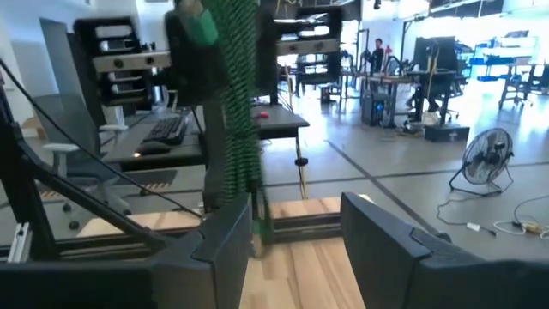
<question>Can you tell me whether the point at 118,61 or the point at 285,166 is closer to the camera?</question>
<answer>The point at 118,61.</answer>
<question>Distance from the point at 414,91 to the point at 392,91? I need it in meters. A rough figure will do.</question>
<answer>0.3 meters.</answer>
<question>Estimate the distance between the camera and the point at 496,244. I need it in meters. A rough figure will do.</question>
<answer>1.9 meters.</answer>
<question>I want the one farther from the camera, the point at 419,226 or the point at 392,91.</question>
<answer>The point at 392,91.</answer>
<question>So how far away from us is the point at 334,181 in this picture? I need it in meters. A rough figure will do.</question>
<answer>2.9 meters.</answer>
